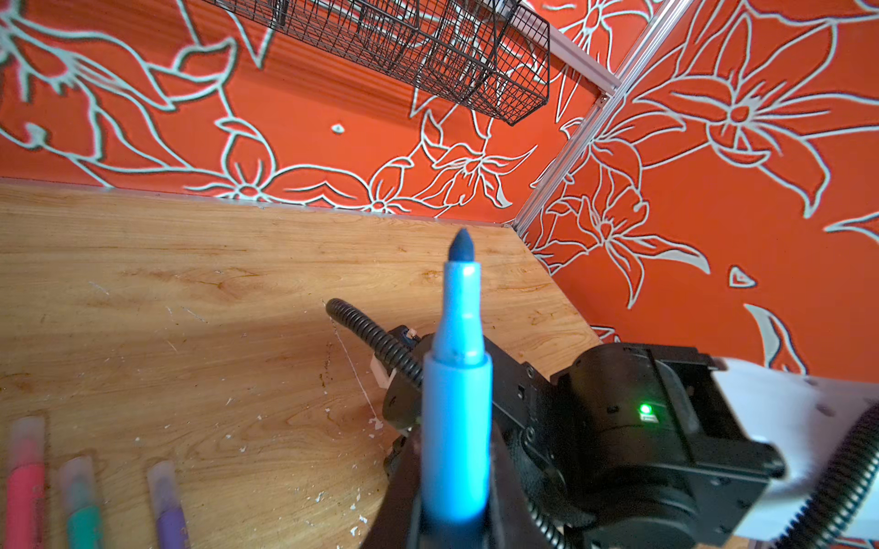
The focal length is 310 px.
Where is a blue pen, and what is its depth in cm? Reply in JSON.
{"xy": [456, 390], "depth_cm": 6.1}
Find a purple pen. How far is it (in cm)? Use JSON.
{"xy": [172, 532], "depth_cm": 22.5}
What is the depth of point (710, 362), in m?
0.166
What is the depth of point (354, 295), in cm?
46.2
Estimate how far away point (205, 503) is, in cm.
24.9
